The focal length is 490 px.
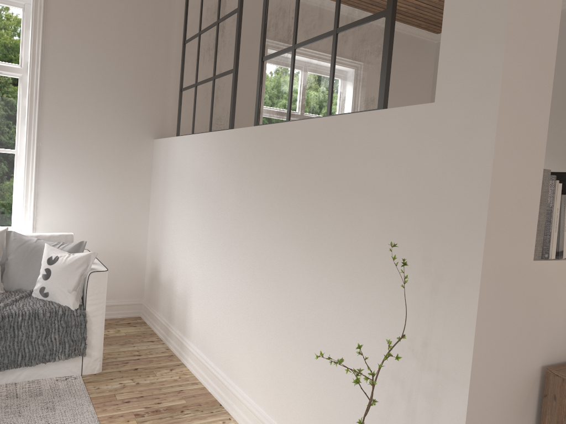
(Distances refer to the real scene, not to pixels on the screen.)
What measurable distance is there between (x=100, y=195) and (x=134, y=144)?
1.65ft

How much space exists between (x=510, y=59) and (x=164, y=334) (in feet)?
10.1

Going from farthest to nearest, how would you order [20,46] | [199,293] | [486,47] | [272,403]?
[20,46], [199,293], [272,403], [486,47]

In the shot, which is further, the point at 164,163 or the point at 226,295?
the point at 164,163

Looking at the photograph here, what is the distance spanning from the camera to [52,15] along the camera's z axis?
371 centimetres

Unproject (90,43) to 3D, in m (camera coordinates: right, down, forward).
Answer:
(-1.51, -1.33, 3.87)

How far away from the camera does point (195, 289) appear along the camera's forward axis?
3190 mm

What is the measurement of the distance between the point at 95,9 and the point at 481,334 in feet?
12.3

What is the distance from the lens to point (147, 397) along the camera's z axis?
2.72 metres

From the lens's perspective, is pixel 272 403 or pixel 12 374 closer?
pixel 272 403

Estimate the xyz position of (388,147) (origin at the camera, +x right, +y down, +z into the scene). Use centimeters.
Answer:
(36, -22, 167)

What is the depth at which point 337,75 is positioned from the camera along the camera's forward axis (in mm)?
2148

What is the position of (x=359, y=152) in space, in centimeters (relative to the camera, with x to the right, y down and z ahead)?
(28, -22, 181)

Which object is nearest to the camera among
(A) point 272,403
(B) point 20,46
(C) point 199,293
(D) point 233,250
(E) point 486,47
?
(E) point 486,47

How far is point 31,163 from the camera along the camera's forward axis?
147 inches

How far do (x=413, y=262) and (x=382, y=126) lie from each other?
0.49 m

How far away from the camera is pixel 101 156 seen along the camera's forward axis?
3.98m

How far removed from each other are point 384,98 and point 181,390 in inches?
79.7

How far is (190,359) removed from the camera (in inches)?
126

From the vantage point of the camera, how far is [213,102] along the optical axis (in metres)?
3.39

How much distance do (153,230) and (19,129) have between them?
129 cm

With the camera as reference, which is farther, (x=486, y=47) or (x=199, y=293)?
(x=199, y=293)

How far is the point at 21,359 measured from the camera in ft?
8.98
